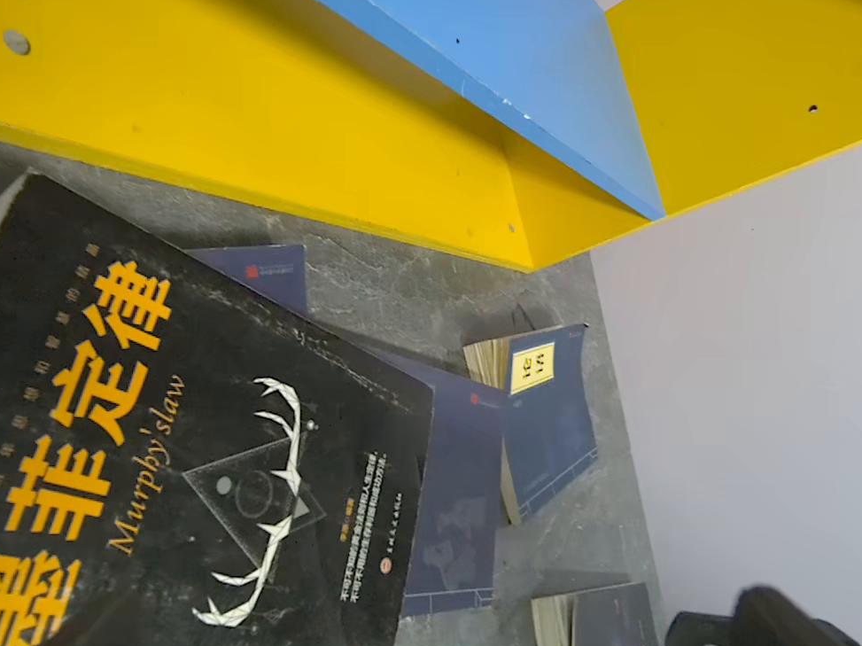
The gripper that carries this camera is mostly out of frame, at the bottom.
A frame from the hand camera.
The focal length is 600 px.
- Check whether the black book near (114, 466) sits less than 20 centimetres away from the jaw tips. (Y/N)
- Y
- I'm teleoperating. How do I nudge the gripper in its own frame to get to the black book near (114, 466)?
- left: 10.3 centimetres / down: 5.4 centimetres / forward: 9.6 centimetres
